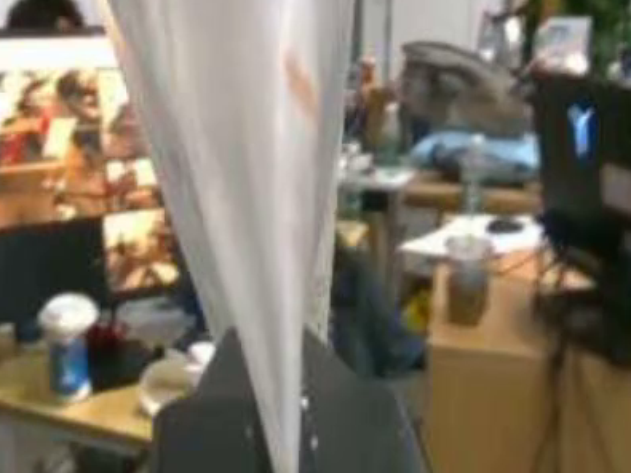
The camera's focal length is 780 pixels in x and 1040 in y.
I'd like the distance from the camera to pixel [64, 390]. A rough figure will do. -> I'd estimate 46in.
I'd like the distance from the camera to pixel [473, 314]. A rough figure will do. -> I'd estimate 59in.
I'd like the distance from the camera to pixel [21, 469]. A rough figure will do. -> I'd estimate 52in.
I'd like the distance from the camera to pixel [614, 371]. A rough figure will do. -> I'd estimate 53in.
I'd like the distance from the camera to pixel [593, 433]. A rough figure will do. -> I'd estimate 53in.
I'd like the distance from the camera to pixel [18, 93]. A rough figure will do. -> I'd estimate 46in.
